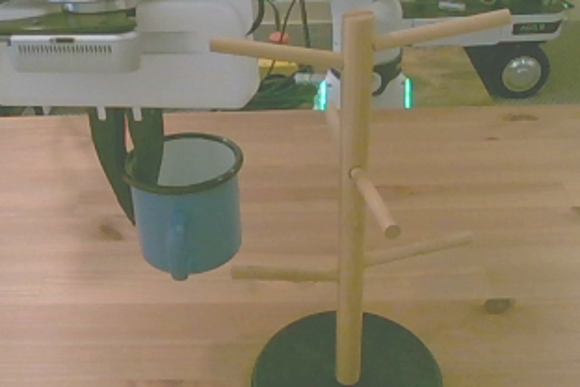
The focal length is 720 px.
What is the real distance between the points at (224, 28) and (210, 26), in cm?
0.9
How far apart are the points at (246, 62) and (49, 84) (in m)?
0.145
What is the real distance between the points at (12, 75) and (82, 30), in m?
0.068
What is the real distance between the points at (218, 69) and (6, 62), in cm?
15.8
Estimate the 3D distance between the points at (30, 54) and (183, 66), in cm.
11.3
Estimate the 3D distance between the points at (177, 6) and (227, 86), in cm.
6.1
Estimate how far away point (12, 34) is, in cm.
50.7
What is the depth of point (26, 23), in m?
0.498
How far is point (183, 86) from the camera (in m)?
0.491
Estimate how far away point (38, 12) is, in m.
0.481
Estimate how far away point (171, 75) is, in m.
0.489
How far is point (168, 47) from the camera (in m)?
0.482
